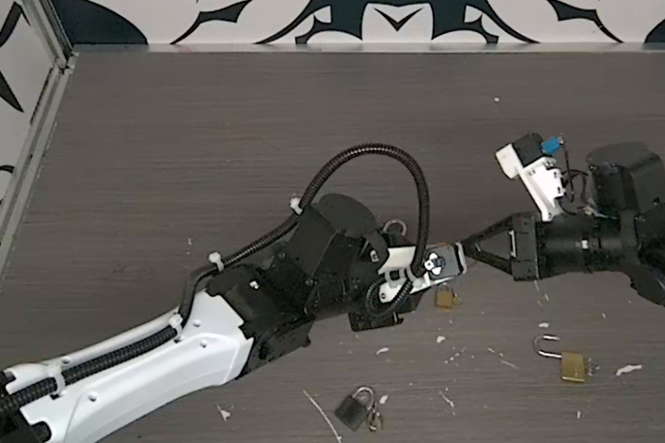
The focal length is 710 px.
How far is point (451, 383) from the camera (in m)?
0.88
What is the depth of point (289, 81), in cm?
125.9
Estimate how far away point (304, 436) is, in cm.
84.3
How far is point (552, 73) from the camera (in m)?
1.25
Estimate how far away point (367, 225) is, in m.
0.64
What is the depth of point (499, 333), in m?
0.92
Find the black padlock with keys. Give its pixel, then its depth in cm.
(359, 410), 85.0 cm
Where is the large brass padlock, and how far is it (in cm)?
(573, 365), 88.2 cm
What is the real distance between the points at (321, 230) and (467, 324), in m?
0.40
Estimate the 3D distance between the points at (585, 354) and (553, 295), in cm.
8.6
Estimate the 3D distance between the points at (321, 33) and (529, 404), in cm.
70.6
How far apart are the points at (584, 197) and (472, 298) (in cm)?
30.5
